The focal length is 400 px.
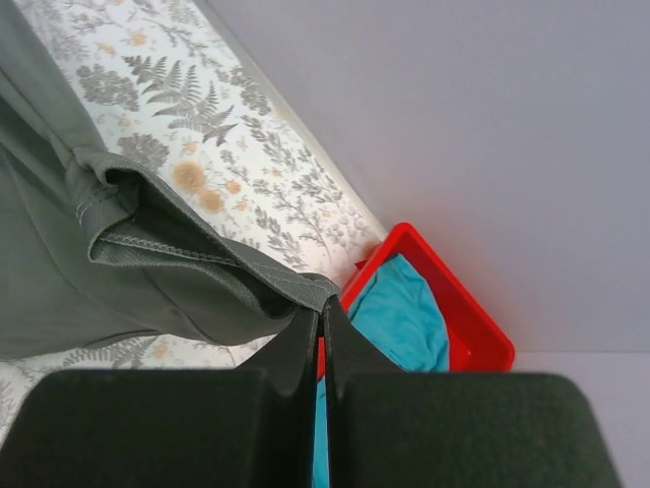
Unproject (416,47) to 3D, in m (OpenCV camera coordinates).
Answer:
(0.102, -0.225, 0.443)

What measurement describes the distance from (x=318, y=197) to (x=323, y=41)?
0.693 ft

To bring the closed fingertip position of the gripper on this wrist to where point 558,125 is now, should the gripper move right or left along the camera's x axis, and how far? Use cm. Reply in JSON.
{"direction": "right", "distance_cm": 24.0}

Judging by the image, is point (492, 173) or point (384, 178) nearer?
point (492, 173)

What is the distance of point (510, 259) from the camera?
1.798 feet

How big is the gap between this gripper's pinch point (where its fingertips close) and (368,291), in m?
0.444

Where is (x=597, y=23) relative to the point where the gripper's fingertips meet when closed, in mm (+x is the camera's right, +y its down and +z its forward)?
(234, -211, 188)

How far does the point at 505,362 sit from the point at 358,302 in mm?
260

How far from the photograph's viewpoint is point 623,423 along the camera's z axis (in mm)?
467

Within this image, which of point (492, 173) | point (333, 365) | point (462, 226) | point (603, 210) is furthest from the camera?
point (462, 226)

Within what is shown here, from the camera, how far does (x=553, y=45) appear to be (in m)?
0.365

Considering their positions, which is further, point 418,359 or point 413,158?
point 418,359

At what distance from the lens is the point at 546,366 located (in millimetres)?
603

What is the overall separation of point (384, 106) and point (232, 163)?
0.708 ft

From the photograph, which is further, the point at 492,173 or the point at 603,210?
the point at 492,173

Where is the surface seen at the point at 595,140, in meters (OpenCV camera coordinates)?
(0.269, -0.107, 0.393)

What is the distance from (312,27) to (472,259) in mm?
390

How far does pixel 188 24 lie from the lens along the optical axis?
55.4cm

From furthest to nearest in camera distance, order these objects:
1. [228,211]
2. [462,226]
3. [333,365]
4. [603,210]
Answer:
1. [462,226]
2. [228,211]
3. [603,210]
4. [333,365]

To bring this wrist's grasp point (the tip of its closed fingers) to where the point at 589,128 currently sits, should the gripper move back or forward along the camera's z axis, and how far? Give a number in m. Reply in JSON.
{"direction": "forward", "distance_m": 0.239}

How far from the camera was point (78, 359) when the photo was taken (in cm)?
40.5

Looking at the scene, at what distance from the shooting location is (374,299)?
0.586 meters

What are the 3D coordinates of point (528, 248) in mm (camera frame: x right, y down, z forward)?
(266, 0, 519)

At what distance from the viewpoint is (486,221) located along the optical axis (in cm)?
53.1

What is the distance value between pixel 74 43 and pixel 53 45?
23mm

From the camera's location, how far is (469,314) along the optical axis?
2.046ft

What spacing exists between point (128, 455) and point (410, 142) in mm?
537
